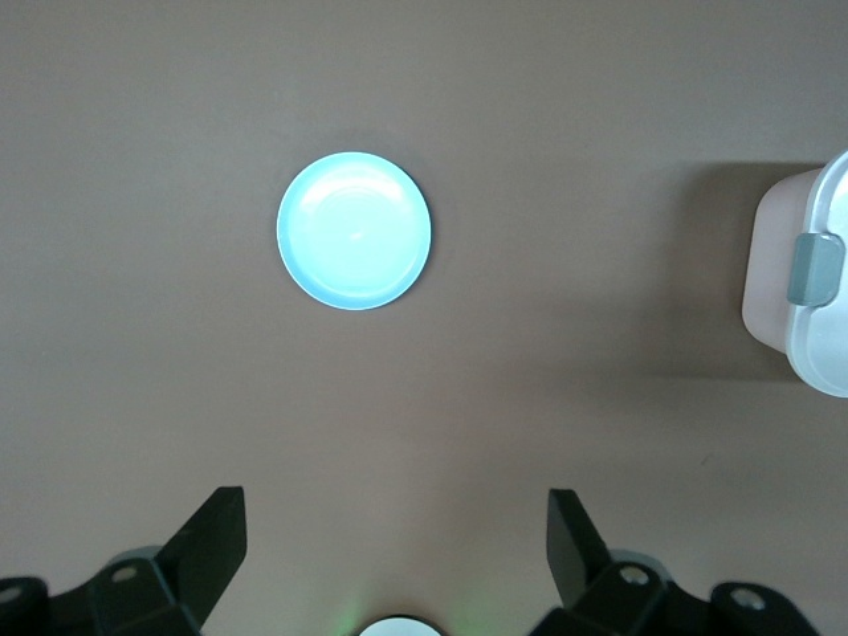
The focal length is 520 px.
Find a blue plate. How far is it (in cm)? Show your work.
Position in the image: (355, 232)
Endpoints: (353, 153), (353, 309)
Apparent span = 309 - 153 = 156 px
True span ~ 18.3 cm
Depth = focal length * true span / apparent span = 520 * 18.3 / 156 = 61.0 cm
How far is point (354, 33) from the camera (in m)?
0.58
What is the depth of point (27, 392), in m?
0.69
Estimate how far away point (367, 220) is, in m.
0.61
